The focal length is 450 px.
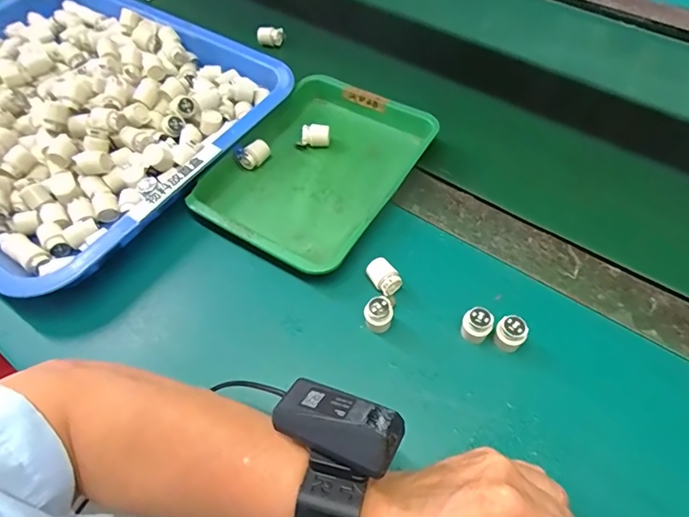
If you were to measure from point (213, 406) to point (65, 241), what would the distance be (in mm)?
236

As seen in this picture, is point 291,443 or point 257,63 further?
point 257,63

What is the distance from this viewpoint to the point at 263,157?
1.479 ft

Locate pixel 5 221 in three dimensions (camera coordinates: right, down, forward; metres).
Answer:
(-0.300, -0.033, 0.406)

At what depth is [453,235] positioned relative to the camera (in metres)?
0.40

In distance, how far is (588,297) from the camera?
1.183 feet

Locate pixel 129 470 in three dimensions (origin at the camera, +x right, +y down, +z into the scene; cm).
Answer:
(-11.8, 11.6, 24.9)

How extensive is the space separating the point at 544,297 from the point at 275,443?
0.786 ft

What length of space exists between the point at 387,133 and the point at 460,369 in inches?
9.80

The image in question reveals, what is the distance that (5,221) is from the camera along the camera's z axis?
406 mm

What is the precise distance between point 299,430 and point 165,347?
168 mm

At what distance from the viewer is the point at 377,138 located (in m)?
0.46

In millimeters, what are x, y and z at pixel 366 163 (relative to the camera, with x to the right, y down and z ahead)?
(23, -95, 449)

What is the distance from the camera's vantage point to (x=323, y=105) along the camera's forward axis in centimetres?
49.3

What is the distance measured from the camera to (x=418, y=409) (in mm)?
319

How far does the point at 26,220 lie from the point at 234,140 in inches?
7.74

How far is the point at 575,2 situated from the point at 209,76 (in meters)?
0.51

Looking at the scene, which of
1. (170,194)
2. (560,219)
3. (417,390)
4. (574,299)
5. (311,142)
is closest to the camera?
(417,390)

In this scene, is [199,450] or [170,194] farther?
[170,194]

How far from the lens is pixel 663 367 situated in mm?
329

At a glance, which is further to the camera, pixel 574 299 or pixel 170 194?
pixel 170 194

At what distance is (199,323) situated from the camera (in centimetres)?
37.4

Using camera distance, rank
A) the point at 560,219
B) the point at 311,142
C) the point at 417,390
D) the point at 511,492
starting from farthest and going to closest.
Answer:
the point at 560,219 → the point at 311,142 → the point at 417,390 → the point at 511,492
